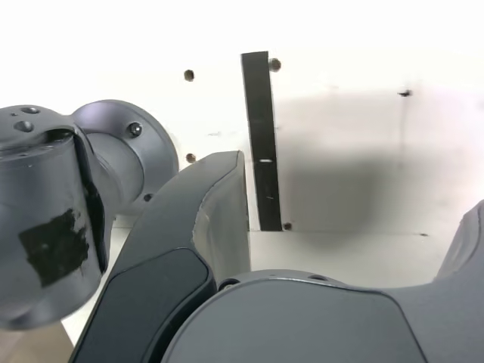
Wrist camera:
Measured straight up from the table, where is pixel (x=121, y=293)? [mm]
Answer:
180
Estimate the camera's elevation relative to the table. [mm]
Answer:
223
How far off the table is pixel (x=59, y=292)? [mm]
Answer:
121
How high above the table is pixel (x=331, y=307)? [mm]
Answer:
182
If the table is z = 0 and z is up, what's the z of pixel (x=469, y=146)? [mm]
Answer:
0
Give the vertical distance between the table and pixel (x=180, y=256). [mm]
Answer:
169
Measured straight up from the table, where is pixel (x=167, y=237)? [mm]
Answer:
163
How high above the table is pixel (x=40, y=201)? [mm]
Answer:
117
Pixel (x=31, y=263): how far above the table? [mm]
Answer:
129
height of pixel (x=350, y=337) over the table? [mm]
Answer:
187
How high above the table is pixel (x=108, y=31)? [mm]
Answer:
0
